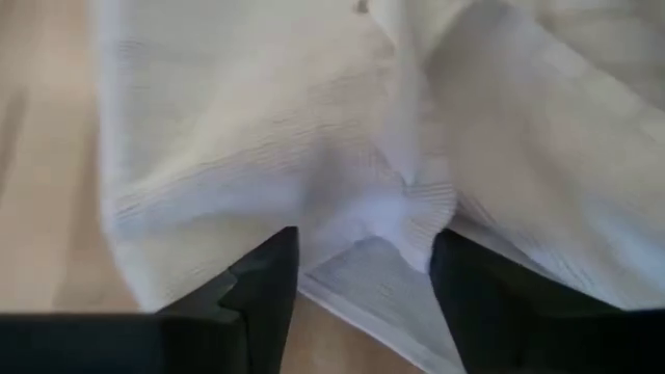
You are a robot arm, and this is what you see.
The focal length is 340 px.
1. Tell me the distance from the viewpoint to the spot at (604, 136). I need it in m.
0.131 meters, roughly.
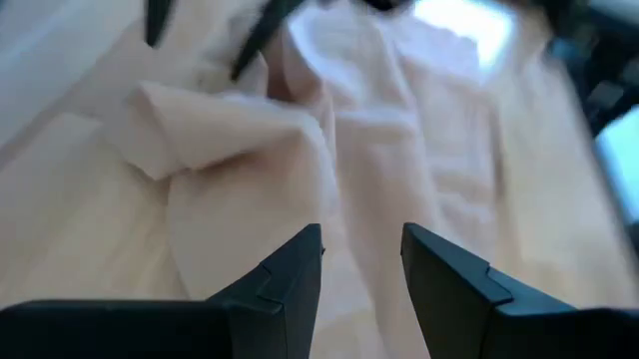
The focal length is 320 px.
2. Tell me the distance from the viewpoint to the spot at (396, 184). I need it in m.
0.220 meters, roughly.
